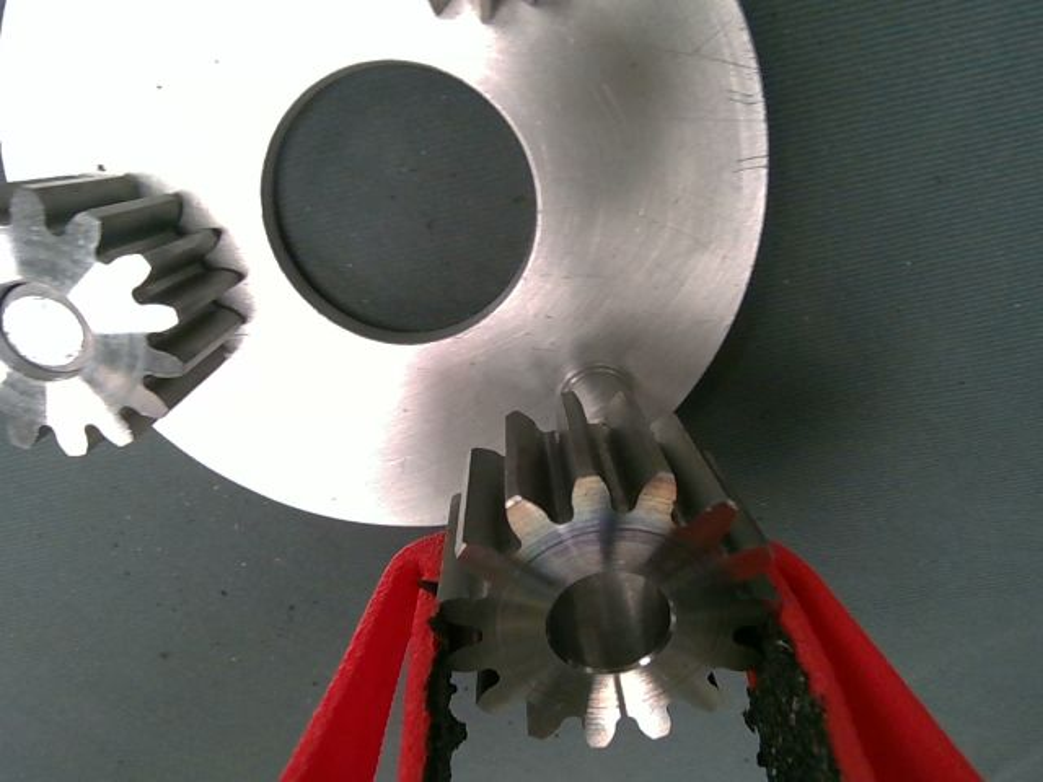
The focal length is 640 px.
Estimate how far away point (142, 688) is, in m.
0.166
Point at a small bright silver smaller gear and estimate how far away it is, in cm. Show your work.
Pixel: (603, 571)
Edges: (465, 670), (719, 483)
Size in the image = √((719 − 465)² + (670 − 483)²) = 315 px
Actual size ≈ 3.9 cm
Depth = focal length × actual size ÷ size in the image = 640 × 3.9 ÷ 315 = 7.9 cm
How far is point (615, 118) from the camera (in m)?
0.113
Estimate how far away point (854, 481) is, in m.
0.157
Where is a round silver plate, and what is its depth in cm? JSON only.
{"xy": [628, 98], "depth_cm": 11.2}
